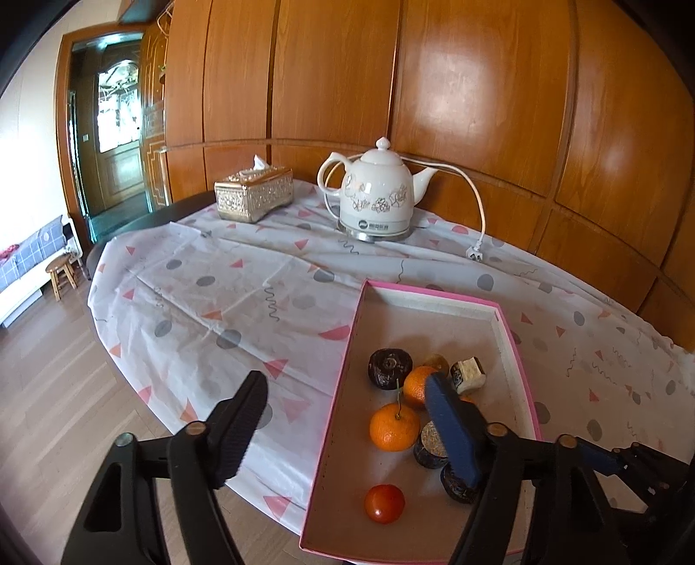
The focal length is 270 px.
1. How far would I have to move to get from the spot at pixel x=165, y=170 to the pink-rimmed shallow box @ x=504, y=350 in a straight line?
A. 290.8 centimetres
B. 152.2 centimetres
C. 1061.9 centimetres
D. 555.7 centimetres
B.
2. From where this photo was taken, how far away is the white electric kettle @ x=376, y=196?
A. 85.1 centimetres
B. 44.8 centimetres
B.
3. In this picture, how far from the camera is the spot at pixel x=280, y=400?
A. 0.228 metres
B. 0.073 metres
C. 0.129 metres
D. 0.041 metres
A.
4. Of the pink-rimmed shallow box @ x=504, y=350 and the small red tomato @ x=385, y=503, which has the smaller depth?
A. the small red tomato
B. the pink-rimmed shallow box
A.
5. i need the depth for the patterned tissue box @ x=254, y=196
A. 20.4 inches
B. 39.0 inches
A.
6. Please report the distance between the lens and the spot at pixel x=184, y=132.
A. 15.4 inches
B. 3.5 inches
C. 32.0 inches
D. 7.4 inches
C.
